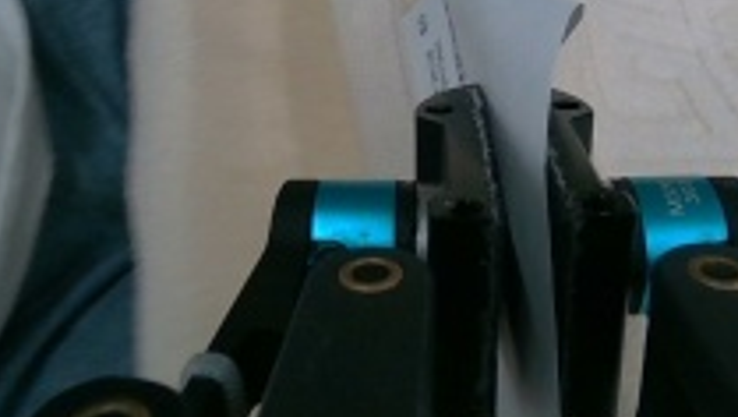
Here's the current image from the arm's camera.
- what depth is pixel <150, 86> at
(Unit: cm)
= 19.7
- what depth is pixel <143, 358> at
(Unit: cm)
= 16.2
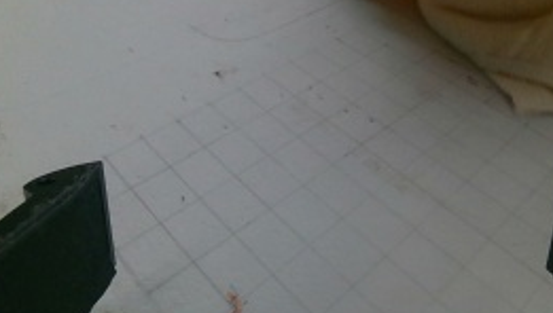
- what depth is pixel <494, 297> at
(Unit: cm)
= 17.2
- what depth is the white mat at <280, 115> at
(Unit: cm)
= 23.7
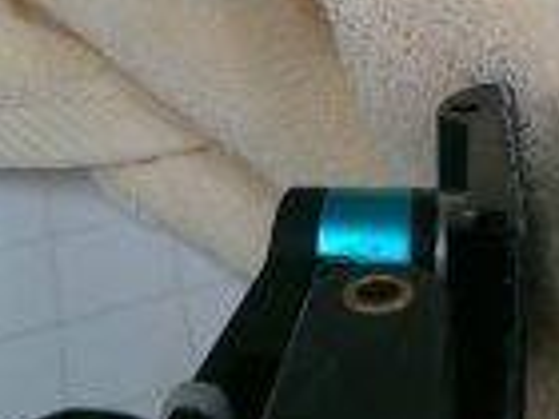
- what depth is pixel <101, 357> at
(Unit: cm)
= 18.0
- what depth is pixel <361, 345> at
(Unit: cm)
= 6.4
